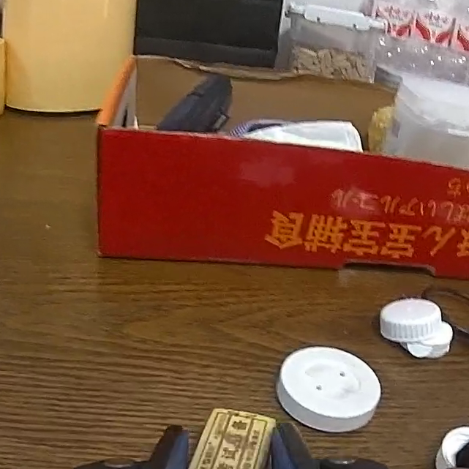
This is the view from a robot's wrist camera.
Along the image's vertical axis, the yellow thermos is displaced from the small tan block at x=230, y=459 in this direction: up.
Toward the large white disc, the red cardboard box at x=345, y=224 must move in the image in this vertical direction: down.
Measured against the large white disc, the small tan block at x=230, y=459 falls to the left in the image.
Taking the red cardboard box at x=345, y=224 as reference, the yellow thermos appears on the left side in the photo.
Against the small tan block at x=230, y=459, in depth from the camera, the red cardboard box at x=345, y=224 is farther.
